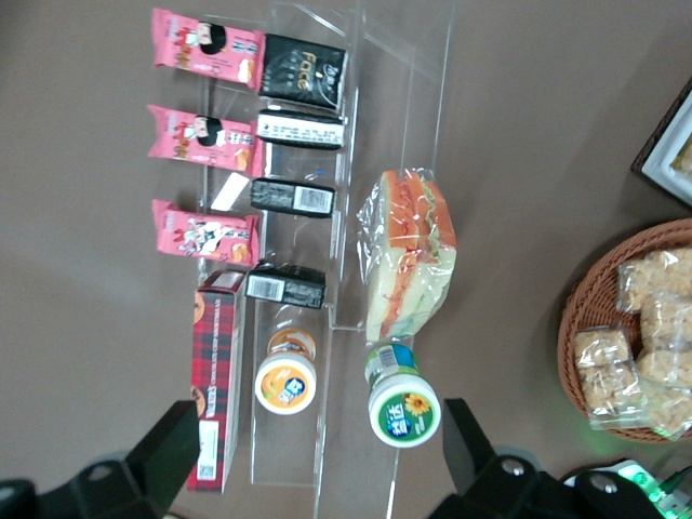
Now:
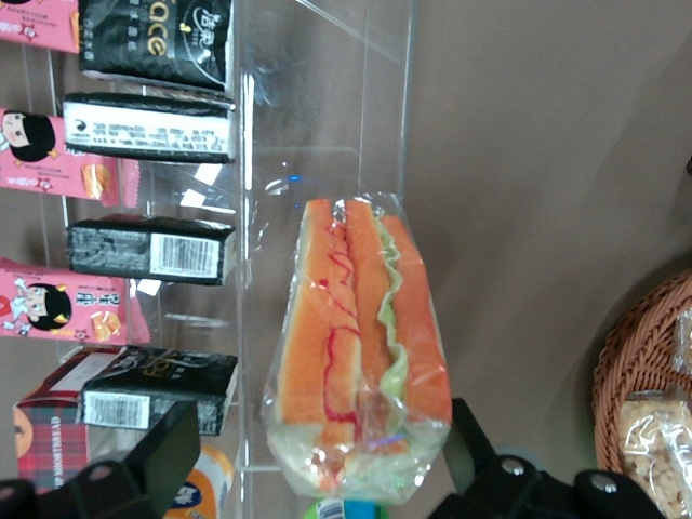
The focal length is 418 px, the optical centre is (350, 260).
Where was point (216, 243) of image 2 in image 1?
[330, 194]
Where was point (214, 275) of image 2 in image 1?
[328, 211]
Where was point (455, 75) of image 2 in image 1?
[470, 99]
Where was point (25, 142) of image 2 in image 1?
[206, 134]
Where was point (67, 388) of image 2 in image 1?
[221, 285]
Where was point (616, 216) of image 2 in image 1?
[580, 200]
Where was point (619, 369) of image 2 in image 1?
[574, 303]
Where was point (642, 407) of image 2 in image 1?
[593, 335]
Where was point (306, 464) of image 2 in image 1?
[397, 265]
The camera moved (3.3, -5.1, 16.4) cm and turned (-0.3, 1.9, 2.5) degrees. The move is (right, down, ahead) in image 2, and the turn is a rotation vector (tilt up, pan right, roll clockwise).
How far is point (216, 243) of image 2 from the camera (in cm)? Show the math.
In image 1: (330, 194)
Lens distortion: small
Without the rotation = (330, 194) rotated by (0.3, -1.9, -2.5) degrees = (313, 193)
Parallax in x = 313 - 216 = 97 px
Pixels from centre = 313 - 350 = -37 px
Depth = (focal length * move right - pixels from centre * move ahead) / parallax = (418 * 3.3 - (-37) * 16.4) / 97 = (1379.4 - (-606.8)) / 97 = 1986.2 / 97 = 20.5 cm
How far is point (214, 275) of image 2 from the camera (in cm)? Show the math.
In image 1: (328, 211)
Lens distortion: small
Without the rotation = (328, 211) rotated by (0.3, -1.9, -2.5) degrees = (312, 210)
Parallax in x = 312 - 214 = 98 px
Pixels from centre = 312 - 350 = -38 px
Depth = (focal length * move right - pixels from centre * move ahead) / parallax = (418 * 3.3 - (-38) * 16.4) / 98 = (1379.4 - (-623.2)) / 98 = 2002.6 / 98 = 20.4 cm
